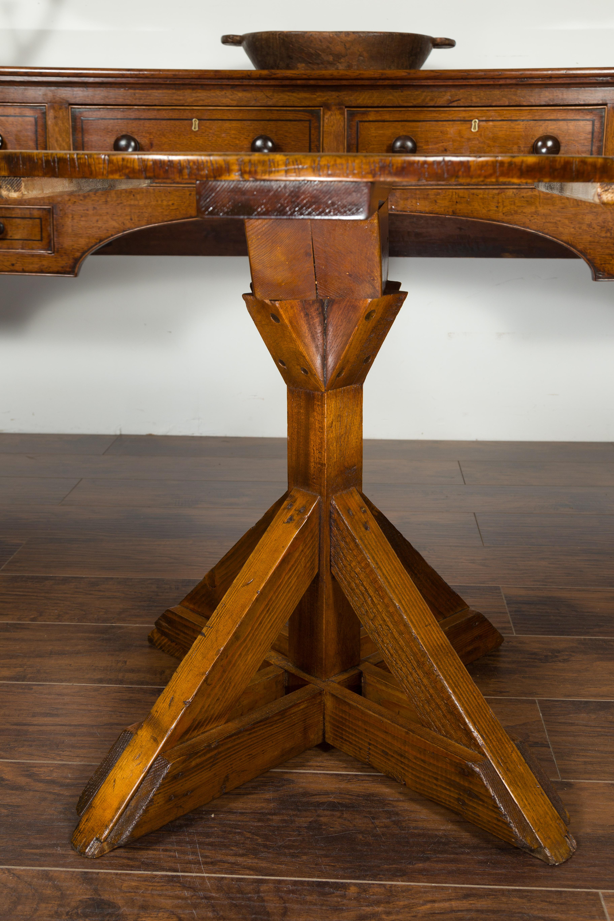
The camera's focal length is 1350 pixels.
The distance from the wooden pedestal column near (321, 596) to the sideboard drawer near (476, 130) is 1.05 m.
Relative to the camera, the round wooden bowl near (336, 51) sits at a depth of 2.52 m.
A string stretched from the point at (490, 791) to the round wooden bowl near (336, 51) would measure 1.48 m.
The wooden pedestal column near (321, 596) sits 1.78 m from the camera.
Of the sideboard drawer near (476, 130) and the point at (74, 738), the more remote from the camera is the sideboard drawer near (476, 130).
